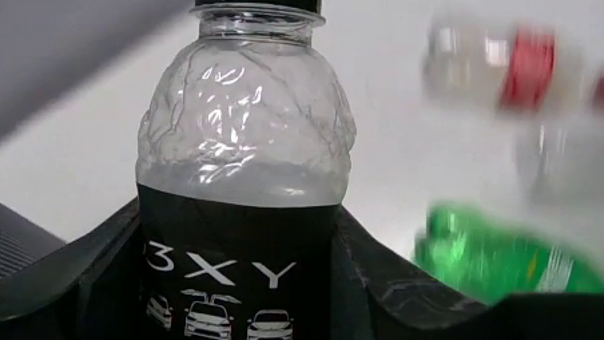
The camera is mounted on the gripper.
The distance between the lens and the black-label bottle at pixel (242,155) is 4.1 in.
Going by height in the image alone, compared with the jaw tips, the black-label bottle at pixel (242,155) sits higher.
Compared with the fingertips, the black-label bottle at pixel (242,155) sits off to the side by 0.1 in right.
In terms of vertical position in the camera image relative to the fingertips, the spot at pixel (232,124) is further up.
